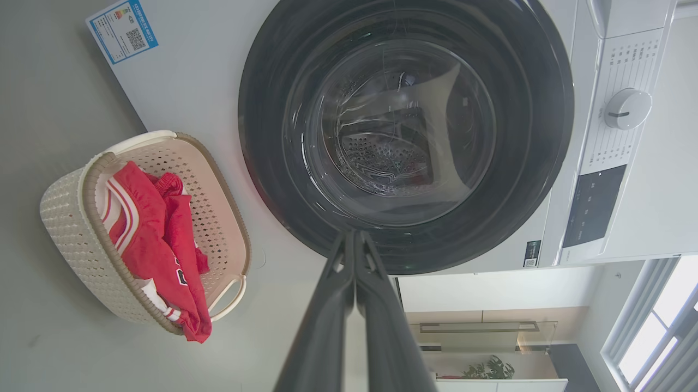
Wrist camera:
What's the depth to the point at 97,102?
40.3 centimeters

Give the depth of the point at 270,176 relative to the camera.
41.9 centimeters

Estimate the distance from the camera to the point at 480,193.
41.2 centimeters

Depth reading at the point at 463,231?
42.5 centimeters

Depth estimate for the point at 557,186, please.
38.3 centimeters

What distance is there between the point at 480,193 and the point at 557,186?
10.6 centimeters

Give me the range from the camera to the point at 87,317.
34.7 centimeters

